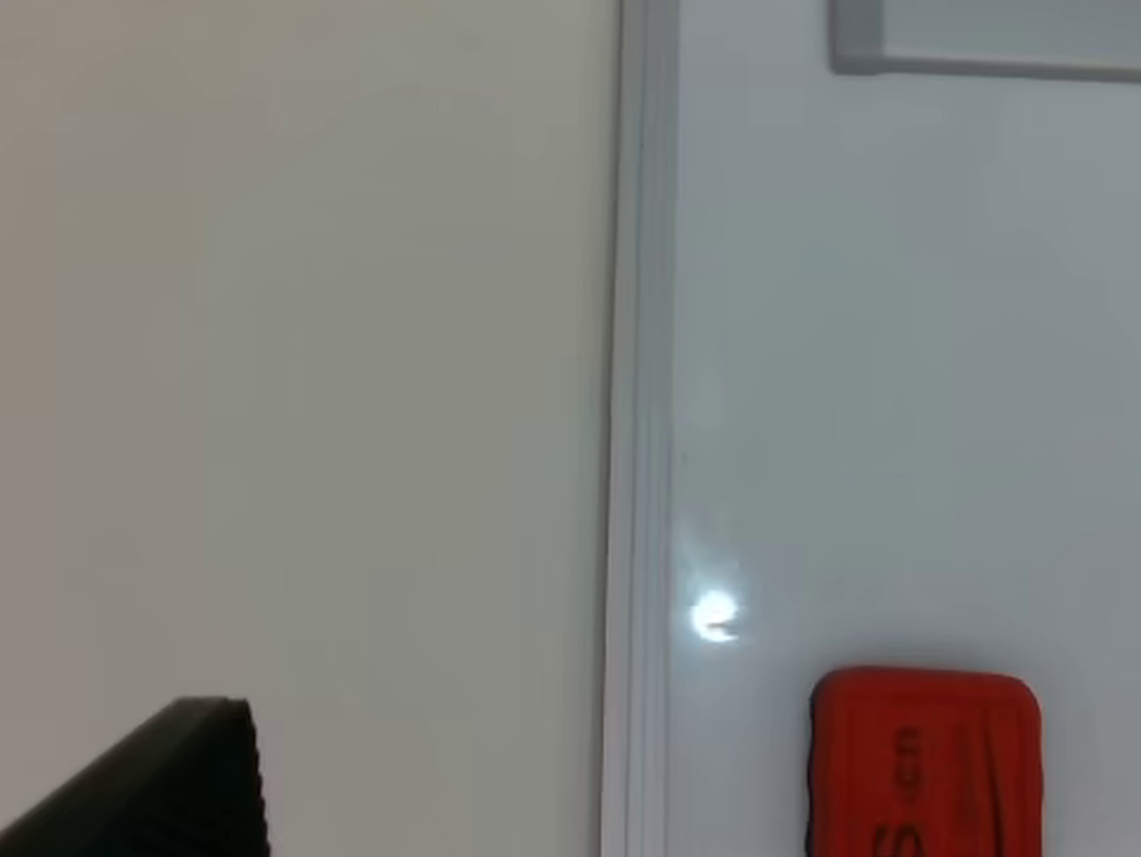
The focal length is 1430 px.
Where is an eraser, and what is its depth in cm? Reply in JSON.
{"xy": [922, 803], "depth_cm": 35.7}
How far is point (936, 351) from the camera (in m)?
0.416
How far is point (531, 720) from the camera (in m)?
0.379
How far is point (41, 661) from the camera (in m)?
0.369
